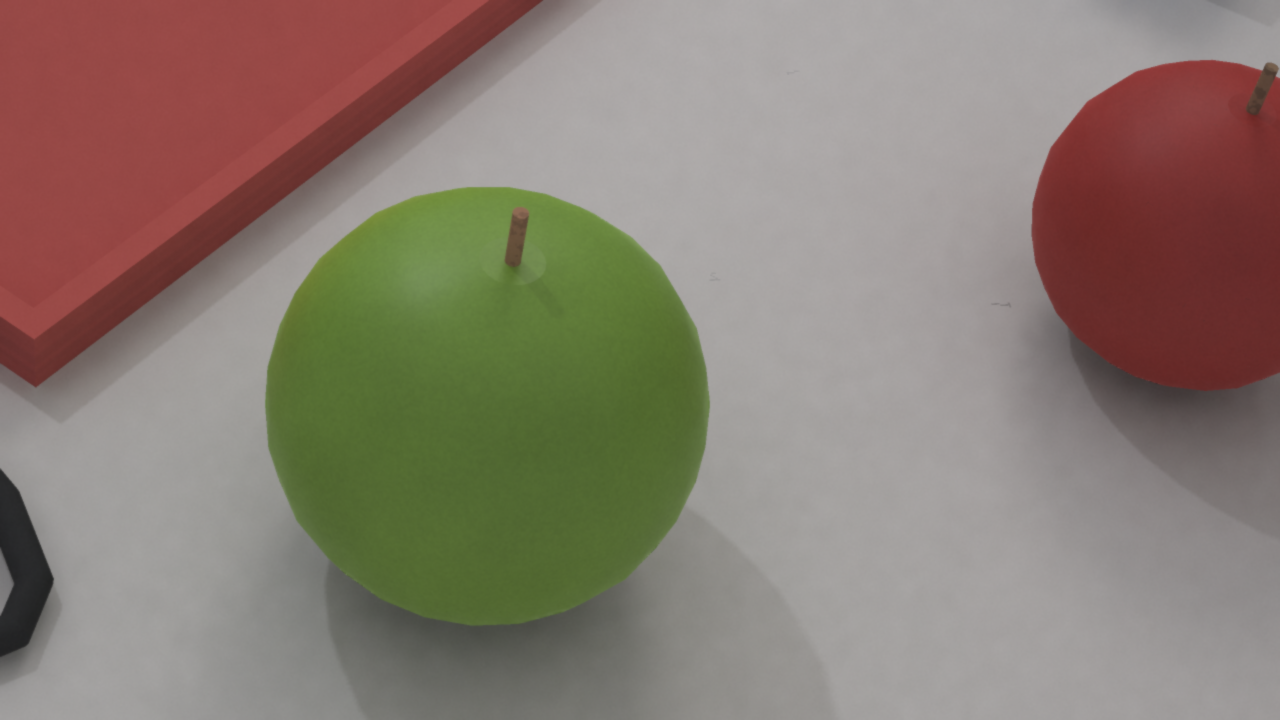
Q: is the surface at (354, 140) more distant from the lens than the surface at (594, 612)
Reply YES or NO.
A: YES
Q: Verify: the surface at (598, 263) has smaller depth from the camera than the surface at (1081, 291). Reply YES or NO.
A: YES
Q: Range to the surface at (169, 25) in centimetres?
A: 48.8 cm
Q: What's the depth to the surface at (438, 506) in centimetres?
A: 36.0 cm
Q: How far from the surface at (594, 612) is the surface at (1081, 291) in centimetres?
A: 10.9 cm
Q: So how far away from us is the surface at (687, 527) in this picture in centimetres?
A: 42.4 cm
